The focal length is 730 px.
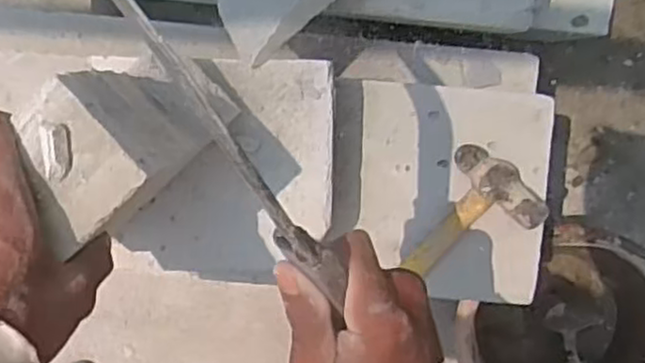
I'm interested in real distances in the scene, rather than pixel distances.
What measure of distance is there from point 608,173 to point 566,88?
0.432ft

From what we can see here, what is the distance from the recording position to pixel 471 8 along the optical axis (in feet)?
2.116

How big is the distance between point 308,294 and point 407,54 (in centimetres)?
39.2

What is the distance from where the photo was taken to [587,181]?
103.2 cm

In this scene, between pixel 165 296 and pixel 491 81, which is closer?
pixel 491 81

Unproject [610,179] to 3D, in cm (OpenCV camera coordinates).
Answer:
(40.2, -0.4, 102.2)

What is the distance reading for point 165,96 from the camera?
19.96 inches

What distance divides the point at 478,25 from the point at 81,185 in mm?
402

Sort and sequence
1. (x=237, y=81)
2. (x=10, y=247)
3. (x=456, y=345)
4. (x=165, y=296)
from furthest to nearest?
1. (x=165, y=296)
2. (x=456, y=345)
3. (x=237, y=81)
4. (x=10, y=247)

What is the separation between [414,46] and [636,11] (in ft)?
1.488

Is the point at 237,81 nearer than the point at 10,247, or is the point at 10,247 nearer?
the point at 10,247

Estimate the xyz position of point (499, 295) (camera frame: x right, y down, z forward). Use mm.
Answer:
(167, 107, 692)

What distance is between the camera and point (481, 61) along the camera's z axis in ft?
2.427

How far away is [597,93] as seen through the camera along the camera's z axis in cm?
101.1

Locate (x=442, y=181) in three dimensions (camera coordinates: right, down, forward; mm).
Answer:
(110, -1, 668)

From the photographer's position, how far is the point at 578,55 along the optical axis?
102.1 cm

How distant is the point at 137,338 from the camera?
3.453 feet

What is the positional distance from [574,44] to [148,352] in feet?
2.463

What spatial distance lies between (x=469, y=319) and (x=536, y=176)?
0.926ft

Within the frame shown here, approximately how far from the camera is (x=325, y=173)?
1.946ft

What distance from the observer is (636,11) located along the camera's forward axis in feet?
3.311

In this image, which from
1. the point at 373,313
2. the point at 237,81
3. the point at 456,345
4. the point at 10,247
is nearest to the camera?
the point at 10,247

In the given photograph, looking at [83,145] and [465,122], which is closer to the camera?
[83,145]
